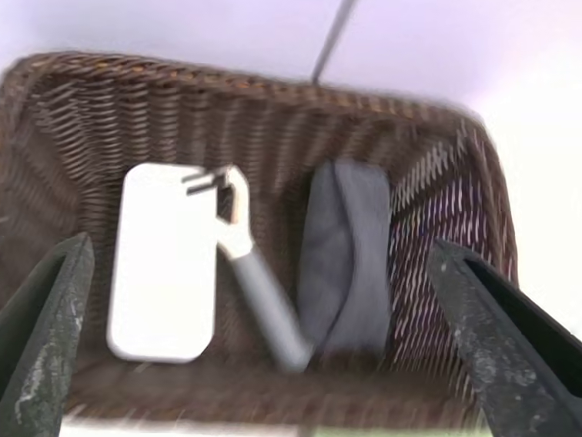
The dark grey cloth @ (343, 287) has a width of 5.4 cm.
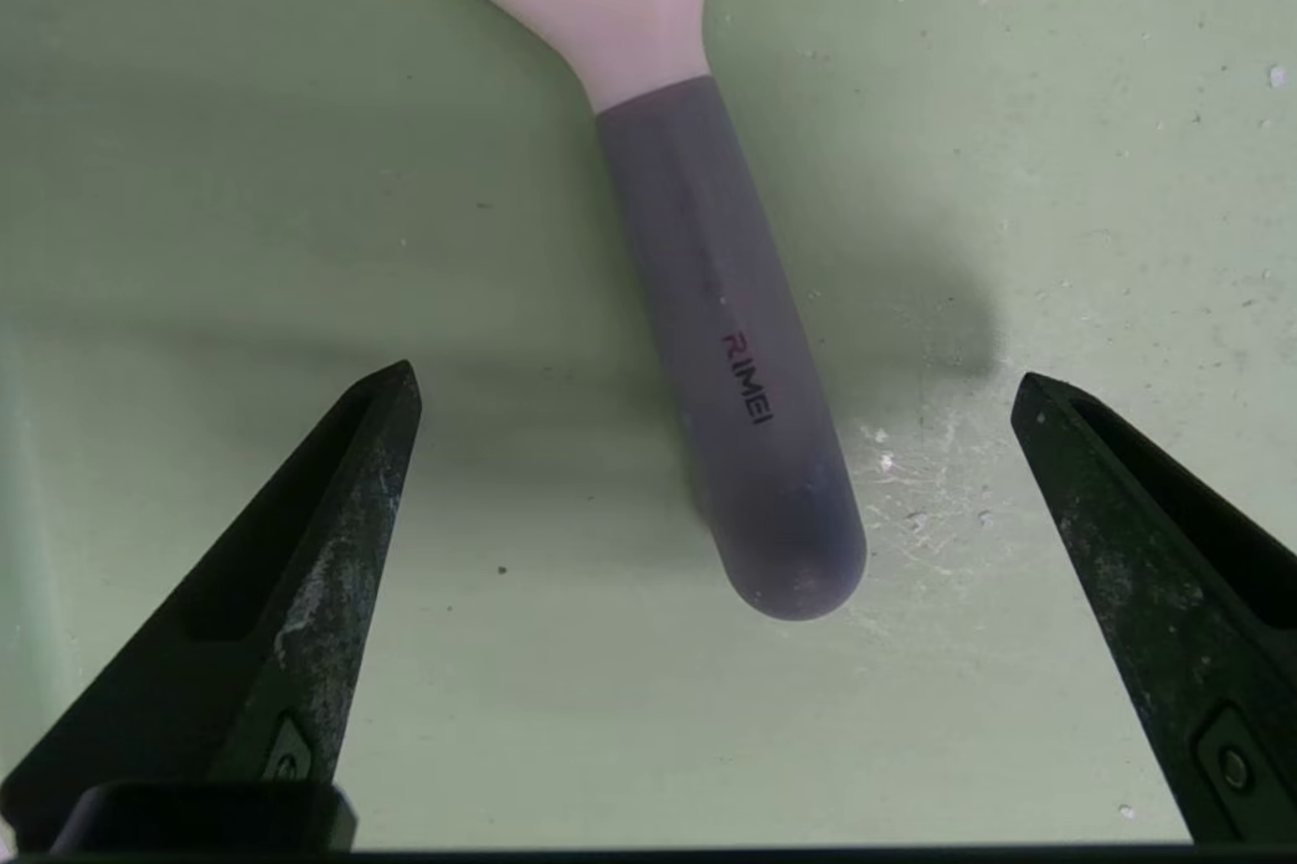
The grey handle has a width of 2.1 cm.
